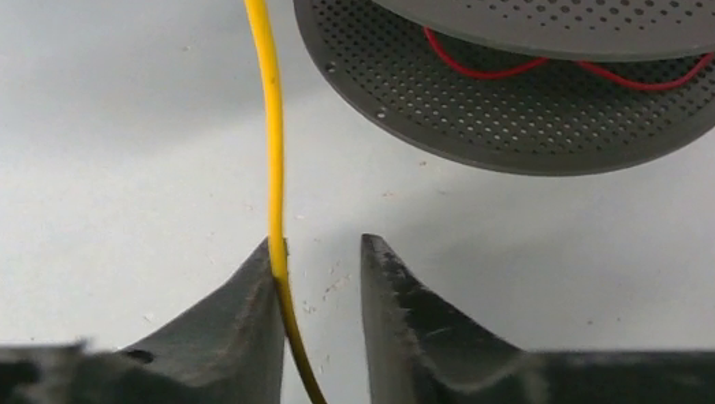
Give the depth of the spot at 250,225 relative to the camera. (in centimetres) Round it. Roughly 21 centimetres.
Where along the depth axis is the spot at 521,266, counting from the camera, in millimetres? The spot at 521,266 sits about 198 millimetres away.
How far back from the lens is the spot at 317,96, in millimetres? Depth: 232 millimetres.
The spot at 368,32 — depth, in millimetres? Its depth is about 243 millimetres.
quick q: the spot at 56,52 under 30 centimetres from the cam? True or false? true
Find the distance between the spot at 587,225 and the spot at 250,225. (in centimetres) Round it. 12 centimetres or so.
